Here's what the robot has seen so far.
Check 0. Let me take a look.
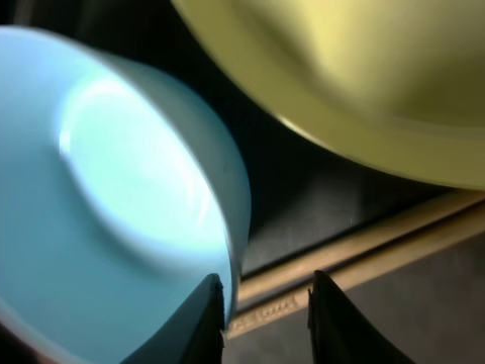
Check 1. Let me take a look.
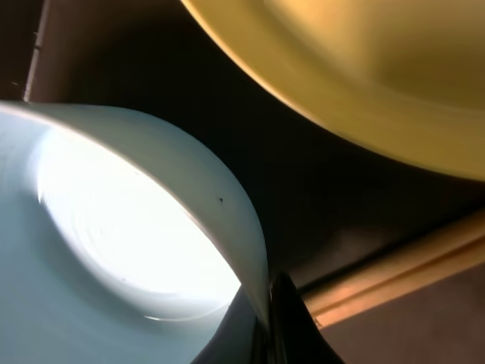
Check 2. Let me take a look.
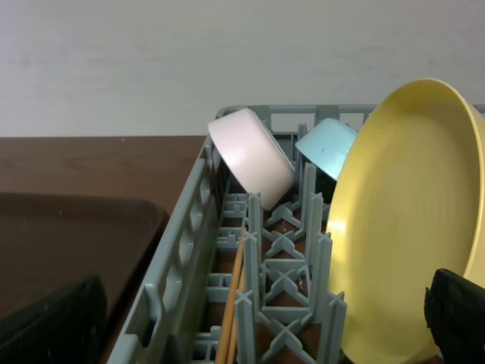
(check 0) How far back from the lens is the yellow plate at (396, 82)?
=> About 9.7 cm.
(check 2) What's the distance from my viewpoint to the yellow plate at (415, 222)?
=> About 21.3 cm.
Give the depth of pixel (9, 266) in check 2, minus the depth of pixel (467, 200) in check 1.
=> 25.7 cm.
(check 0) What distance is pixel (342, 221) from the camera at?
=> About 12.0 cm.
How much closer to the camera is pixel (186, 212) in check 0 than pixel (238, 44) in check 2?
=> 38.7 cm.
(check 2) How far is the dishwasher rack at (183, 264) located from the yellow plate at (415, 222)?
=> About 16.7 cm.
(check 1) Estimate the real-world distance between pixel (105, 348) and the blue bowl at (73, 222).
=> About 5.1 cm.
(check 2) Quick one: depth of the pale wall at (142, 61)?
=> About 55.6 cm.
